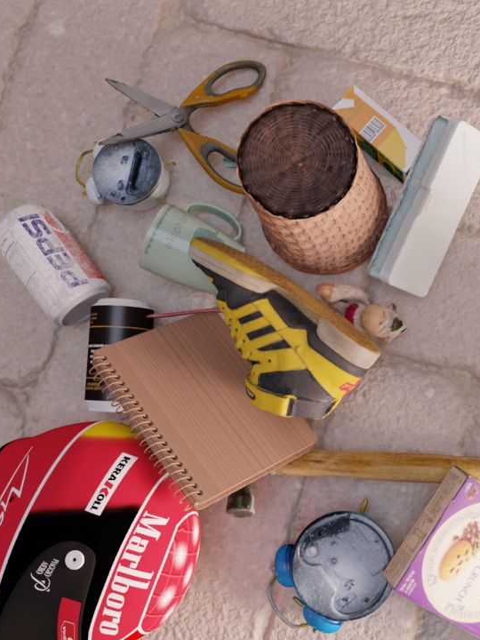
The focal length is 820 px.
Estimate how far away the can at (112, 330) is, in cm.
94.7
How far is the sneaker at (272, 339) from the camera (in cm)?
87.9
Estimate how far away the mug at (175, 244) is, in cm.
95.6
